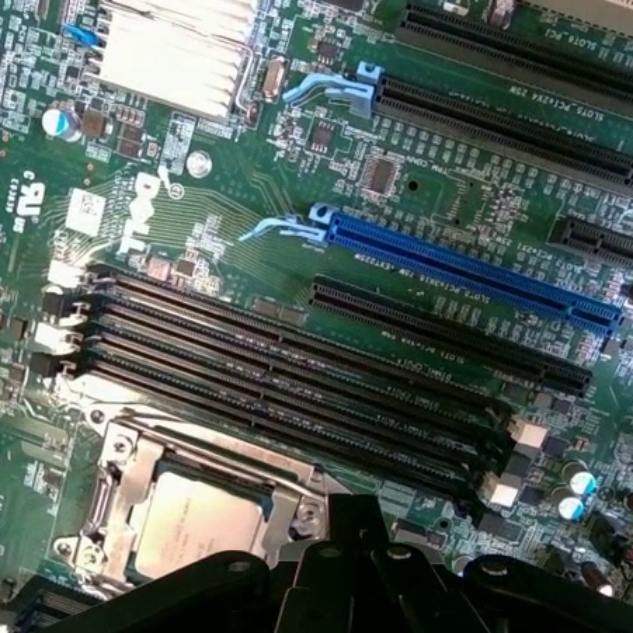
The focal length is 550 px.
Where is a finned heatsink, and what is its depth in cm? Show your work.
Position in the image: (177, 52)
Edge pixels: (102, 42), (244, 61)
Span in pixels = √((244 - 102)² + (61 - 42)²) = 143 px
Real span ≈ 4.2 cm
Distance from the camera = focal length · real span / span in pixels = 550 · 4.2 / 143 = 16.2 cm
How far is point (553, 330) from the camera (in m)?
0.172
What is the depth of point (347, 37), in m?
0.160
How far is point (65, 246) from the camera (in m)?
0.182
